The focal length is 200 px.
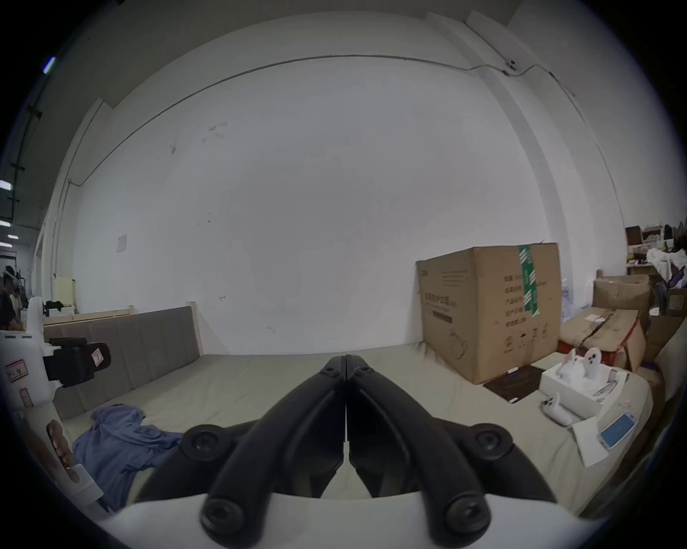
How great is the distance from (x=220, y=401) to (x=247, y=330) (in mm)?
630

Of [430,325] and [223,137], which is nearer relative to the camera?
[430,325]

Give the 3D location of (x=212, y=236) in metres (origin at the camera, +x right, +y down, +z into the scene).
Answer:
(-0.913, -0.267, 1.207)

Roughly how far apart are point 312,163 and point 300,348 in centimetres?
119.7

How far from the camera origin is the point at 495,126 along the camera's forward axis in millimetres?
1166

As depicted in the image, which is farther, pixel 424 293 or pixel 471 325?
pixel 424 293

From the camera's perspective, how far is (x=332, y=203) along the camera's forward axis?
3.952 feet

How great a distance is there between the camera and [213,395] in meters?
0.62

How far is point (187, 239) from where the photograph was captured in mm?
1209

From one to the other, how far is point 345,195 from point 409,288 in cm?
69.3

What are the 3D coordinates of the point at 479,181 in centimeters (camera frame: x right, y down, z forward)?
(99.5, -68.4, 116.7)

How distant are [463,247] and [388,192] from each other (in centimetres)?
61.1

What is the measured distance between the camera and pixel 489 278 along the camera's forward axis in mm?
571

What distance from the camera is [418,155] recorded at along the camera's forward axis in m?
1.20

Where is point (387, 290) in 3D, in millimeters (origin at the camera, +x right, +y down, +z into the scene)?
(262, 93, 1186)

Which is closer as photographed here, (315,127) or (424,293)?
(424,293)

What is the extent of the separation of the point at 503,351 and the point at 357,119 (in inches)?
65.21

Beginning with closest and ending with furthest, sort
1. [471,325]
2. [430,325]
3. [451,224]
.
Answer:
1. [471,325]
2. [430,325]
3. [451,224]

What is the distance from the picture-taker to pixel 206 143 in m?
1.24

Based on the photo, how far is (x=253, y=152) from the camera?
1.23 metres

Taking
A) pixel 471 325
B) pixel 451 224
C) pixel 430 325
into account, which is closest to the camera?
pixel 471 325

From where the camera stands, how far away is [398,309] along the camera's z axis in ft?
3.87

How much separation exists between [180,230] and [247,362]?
1.11m
